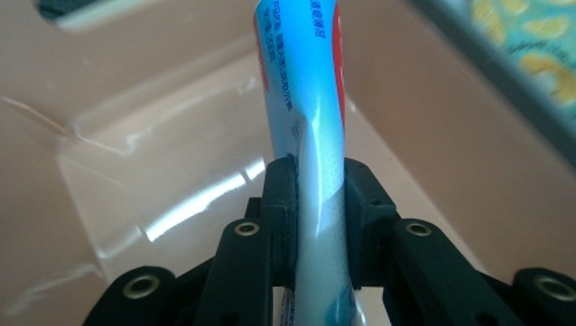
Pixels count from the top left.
depth from camera for point 75,67
Report lengths in cm. Answer in a sentence. -> Measured from the camera, point 75,67 is 15.8 centimeters away.
depth from camera for point 69,75
Report lengths in cm. Answer in a sentence. -> Measured from the camera, point 69,75 is 15.9 centimeters away.
depth from camera for point 309,227
Report lengths in cm. Answer in a sentence. -> Measured from the camera, point 309,227 is 8.2 centimeters away.
depth from camera for point 386,84
Report lengths in cm. Answer in a sentence. -> Measured from the camera, point 386,84 is 15.9 centimeters away.
depth from camera for point 215,44
Report lengths in cm. Answer in a sentence. -> Measured from the camera, point 215,44 is 19.6 centimeters away.
